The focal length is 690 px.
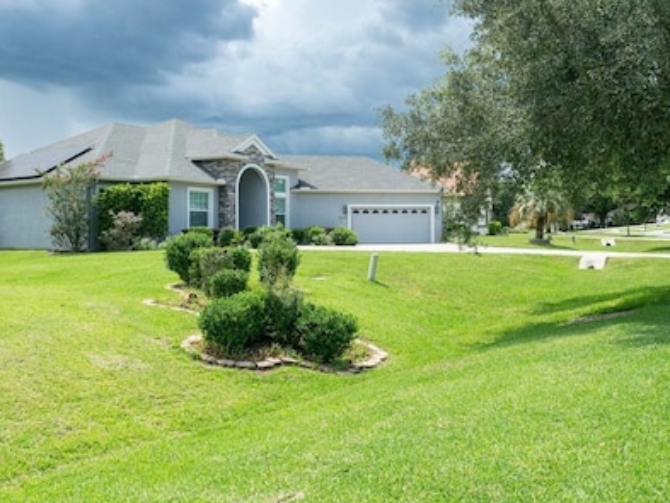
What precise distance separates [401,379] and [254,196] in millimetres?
25423

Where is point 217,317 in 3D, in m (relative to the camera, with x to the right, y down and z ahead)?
(-1.88, 1.06, 11.19)

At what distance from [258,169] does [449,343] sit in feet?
67.5

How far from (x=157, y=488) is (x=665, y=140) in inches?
489

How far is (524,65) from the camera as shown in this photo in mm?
13117

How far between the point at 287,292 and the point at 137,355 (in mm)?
2871

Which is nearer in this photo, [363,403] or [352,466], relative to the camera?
[352,466]

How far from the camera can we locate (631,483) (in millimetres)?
4781

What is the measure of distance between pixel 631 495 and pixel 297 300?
819cm

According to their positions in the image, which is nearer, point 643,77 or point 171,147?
point 643,77

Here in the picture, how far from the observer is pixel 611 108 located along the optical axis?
516 inches

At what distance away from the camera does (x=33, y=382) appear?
891 cm

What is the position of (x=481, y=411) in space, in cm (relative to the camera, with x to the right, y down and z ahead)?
(148, 161, 695)

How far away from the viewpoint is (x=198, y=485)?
5960 mm

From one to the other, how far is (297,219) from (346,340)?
26.6 meters

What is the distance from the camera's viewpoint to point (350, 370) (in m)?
11.8

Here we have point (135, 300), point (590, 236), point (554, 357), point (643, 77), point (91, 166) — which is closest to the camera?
point (554, 357)

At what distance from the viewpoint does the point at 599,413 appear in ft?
20.9

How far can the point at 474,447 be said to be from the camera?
5.80 metres

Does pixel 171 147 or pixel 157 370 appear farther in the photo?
pixel 171 147

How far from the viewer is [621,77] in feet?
40.3

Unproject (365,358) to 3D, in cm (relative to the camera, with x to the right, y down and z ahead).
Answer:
(56, 193, 1249)

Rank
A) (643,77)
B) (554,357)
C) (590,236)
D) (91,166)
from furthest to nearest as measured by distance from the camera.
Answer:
(590,236) > (91,166) > (643,77) > (554,357)
